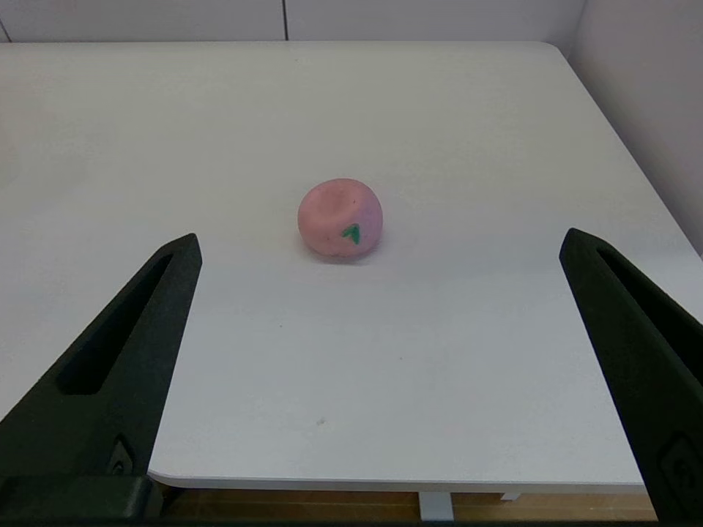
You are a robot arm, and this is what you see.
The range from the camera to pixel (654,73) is 54.8cm.
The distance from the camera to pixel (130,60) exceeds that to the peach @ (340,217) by 24.9cm.
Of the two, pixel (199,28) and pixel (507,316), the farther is pixel (199,28).
